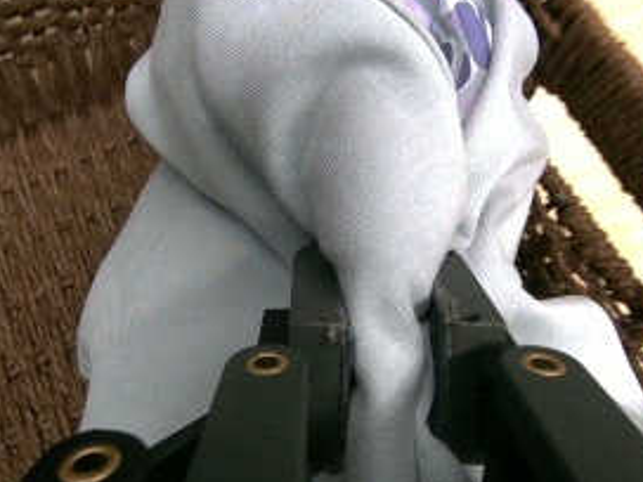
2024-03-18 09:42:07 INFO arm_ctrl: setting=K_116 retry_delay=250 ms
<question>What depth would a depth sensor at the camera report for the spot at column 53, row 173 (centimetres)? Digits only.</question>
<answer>23.4</answer>
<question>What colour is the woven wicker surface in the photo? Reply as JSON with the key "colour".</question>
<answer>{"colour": "brown"}</answer>
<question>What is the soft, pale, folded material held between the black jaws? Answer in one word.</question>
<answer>Fabric</answer>
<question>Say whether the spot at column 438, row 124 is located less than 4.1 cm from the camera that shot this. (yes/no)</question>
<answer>No.</answer>
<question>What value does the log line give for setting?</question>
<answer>The log line gives setting as K_116.</answer>
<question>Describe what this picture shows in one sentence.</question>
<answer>A black gripper is pinching a pale grey piece of fabric over a brown woven basket, with a bit of purple patterned material showing near the top.</answer>
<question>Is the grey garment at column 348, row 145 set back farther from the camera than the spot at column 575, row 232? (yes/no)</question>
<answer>No.</answer>
